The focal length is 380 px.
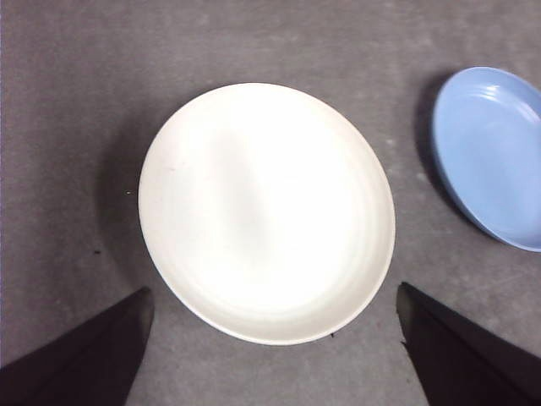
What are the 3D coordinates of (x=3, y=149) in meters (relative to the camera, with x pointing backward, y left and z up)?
(-0.265, 0.188, 0.037)

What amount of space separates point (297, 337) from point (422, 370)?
17.3 cm

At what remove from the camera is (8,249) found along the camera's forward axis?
24.9cm

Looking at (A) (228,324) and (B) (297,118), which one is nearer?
(A) (228,324)

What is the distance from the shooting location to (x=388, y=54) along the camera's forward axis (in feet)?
1.342

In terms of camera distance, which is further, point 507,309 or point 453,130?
point 453,130

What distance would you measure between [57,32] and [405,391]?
0.395 m

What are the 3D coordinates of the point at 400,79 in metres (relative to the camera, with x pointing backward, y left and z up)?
(-0.404, -0.129, 0.130)

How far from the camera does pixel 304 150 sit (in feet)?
1.110

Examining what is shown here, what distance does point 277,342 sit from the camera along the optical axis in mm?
261

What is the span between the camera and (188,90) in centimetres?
32.4

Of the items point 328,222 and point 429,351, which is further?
point 328,222

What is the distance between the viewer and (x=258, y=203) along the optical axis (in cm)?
31.5

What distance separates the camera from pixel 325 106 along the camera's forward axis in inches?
13.15

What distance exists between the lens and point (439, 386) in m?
0.097

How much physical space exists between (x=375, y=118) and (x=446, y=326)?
0.314 metres

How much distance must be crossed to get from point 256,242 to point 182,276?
2.60 inches

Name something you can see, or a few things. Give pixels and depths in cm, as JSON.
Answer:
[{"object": "white plate", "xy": [265, 204], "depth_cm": 31.6}, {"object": "blue plate", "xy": [499, 152], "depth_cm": 41.3}]
